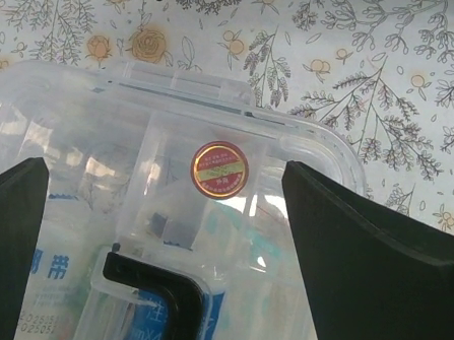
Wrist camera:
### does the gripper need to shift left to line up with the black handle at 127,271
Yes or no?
Yes.

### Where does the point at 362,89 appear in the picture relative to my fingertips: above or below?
Above.

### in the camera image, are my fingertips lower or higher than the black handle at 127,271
Higher.

